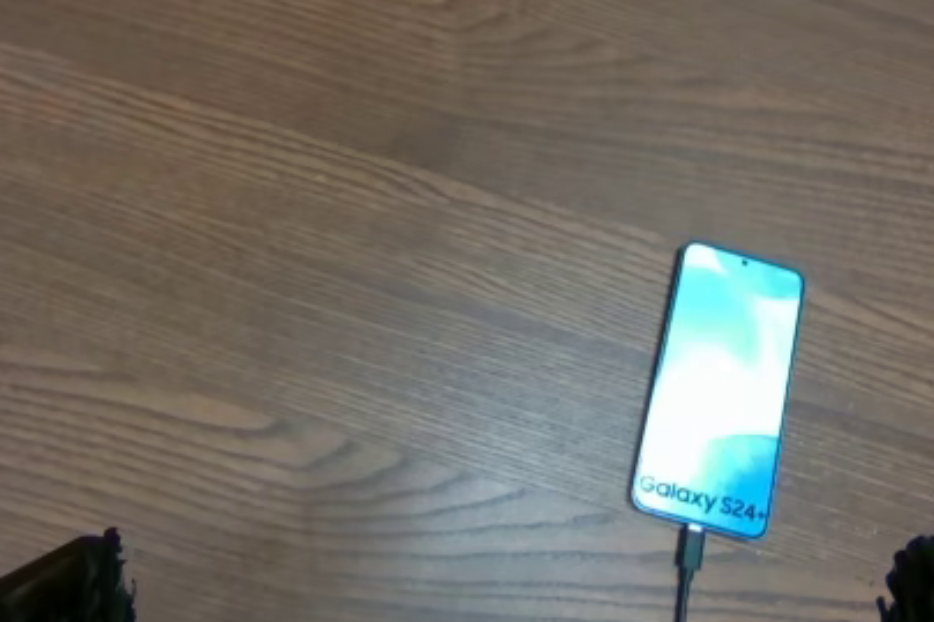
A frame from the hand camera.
Estimate the actual length of the phone near 724,368. I need it in inches. Roughly is fine. Approximately 6 inches
Would you mind estimating how wide the phone near 724,368 is in inches? Roughly is fine. Approximately 3 inches
